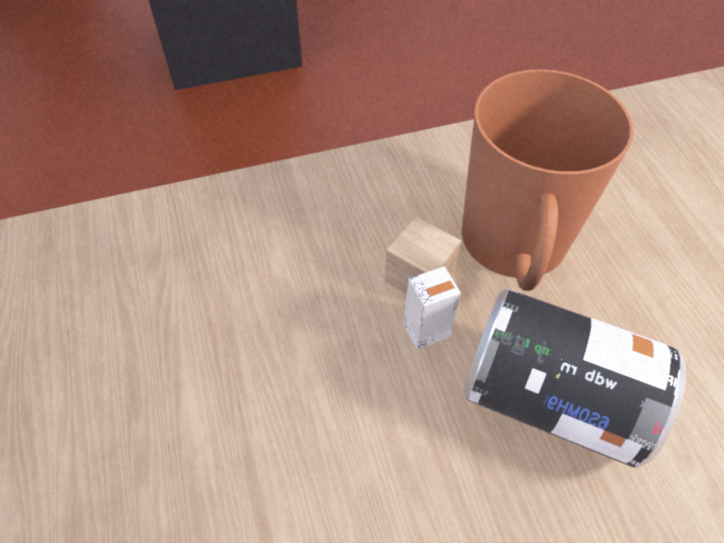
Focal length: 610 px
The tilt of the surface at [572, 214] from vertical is 4°.
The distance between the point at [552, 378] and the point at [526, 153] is 20 centimetres.
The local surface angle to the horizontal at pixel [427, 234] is 0°.
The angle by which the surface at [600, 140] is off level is 86°.
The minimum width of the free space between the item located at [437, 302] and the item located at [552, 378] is 2 centimetres.
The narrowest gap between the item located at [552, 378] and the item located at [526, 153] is 1 centimetre.
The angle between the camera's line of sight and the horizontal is 54°.
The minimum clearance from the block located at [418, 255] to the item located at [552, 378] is 4 centimetres.
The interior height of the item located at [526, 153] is 12 centimetres.
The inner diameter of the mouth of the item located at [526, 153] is 9 centimetres.
